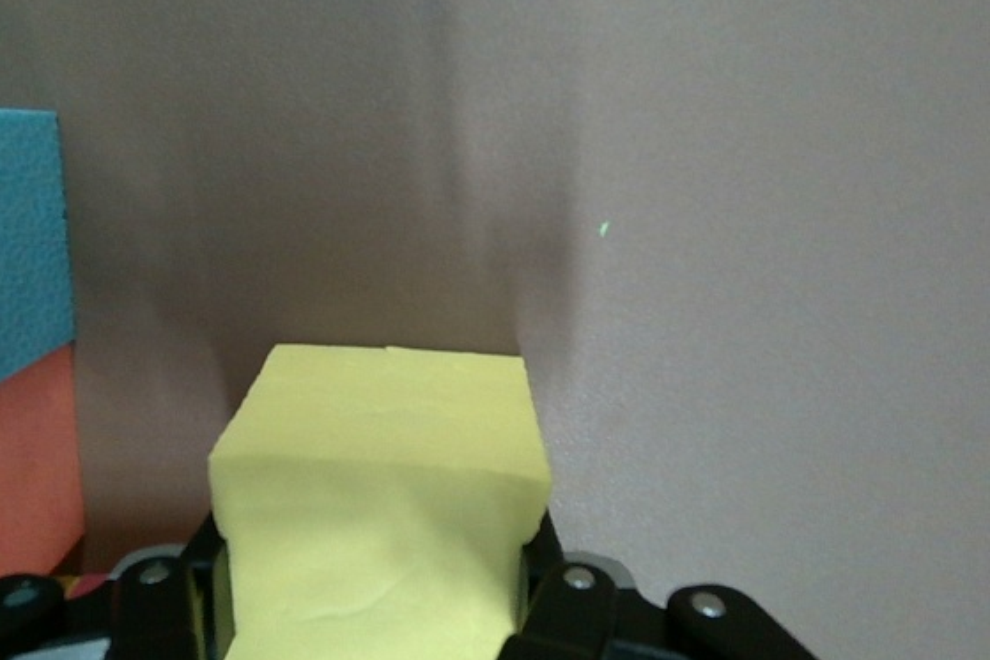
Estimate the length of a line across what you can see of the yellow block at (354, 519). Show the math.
Real span ~ 5.9 cm
Endpoints: (216, 519), (539, 519)
Apparent span = 539 - 216 = 323 px
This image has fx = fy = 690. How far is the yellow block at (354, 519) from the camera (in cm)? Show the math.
Distance from the camera = focal length * real span / apparent span = 690 * 5.9 / 323 = 12.6 cm
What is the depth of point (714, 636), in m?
0.10
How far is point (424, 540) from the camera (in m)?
0.13
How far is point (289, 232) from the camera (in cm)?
17.2
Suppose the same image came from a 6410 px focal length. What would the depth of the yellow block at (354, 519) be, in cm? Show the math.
Distance from the camera = focal length * real span / apparent span = 6410 * 5.9 / 323 = 117.1 cm
